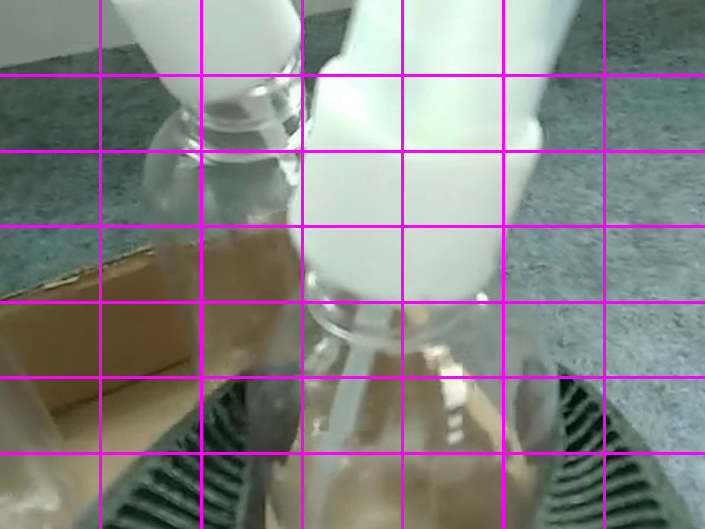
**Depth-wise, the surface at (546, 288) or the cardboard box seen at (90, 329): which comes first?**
the cardboard box seen at (90, 329)

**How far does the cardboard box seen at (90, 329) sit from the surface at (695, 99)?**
0.261 m

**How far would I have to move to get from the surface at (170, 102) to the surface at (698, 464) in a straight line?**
0.246 m

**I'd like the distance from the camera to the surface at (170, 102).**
0.304 m

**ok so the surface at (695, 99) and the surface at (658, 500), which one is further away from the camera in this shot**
the surface at (695, 99)

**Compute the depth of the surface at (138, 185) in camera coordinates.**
0.263 m

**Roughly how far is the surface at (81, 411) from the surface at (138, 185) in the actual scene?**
0.102 m

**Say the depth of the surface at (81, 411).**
0.188 m

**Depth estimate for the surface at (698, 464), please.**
0.174 m

